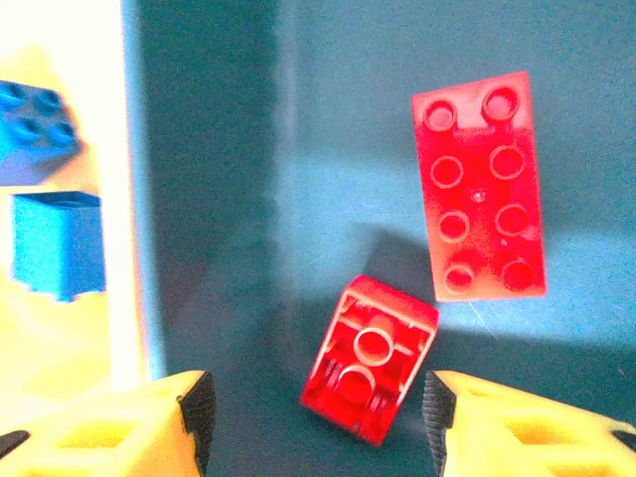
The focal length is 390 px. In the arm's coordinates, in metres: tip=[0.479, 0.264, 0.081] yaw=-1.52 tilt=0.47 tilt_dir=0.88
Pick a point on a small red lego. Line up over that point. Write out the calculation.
Small red lego: at (370, 358)
Spot straight below the gripper: (361, 333)
Gap right in the picture ≈ 0.003 m
Gap up in the picture ≈ -0.008 m
Picture right, in the arm's axes = (cos(yaw), sin(yaw)) = (cos(-1.52), sin(-1.52)) = (0.051, -0.999)
Picture up, in the arm's axes = (-sin(yaw), cos(yaw)) = (0.999, 0.051)
Move = gap right × picture right + gap up × picture up = 0.003 × (0.051, -0.999) + (-0.008) × (0.999, 0.051) = (-0.008, -0.003) m
Goal = tip + move = (0.479, 0.264) + (-0.008, -0.003) = (0.471, 0.261) m
Length of the move = √((-0.008)² + (-0.003)²) = 0.009 m
Already lined up (within 0.02 m)? 0.009 < 0.02, so yes
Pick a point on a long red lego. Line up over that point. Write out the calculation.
Long red lego: at (479, 187)
Spot straight below the gripper: (361, 333)
Gap right in the picture ≈ 0.033 m
Gap up in the picture ≈ 0.048 m
Picture right, in the arm's axes = (cos(yaw), sin(yaw)) = (cos(-1.52), sin(-1.52)) = (0.051, -0.999)
Picture up, in the arm's axes = (-sin(yaw), cos(yaw)) = (0.999, 0.051)
Move = gap right × picture right + gap up × picture up = 0.033 × (0.051, -0.999) + 0.048 × (0.999, 0.051) = (0.050, -0.031) m
Goal = tip + move = (0.479, 0.264) + (0.050, -0.031) = (0.529, 0.233) m
Length of the move = √(0.050² + (-0.031)²) = 0.059 m
Already lined up (within 0.02 m)? 0.059 ≥ 0.02, so no
